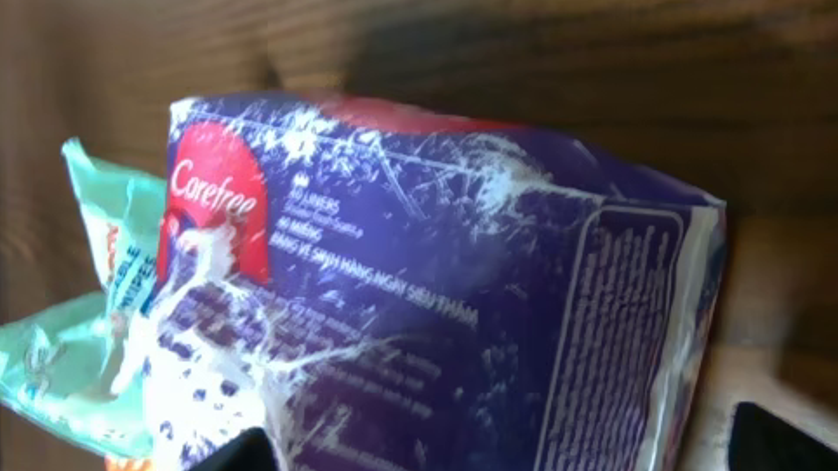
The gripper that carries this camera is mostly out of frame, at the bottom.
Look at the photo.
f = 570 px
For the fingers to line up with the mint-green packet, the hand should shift 15 cm left.
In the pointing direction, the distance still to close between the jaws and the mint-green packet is 9 cm.
